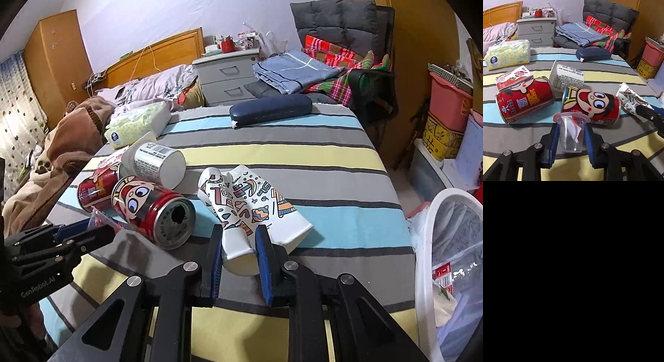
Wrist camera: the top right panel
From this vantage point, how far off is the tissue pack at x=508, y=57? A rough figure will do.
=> About 22cm
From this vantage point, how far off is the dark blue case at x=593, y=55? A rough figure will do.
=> About 31cm
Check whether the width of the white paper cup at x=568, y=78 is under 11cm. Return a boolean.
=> True
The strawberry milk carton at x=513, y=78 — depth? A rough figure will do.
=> About 17cm
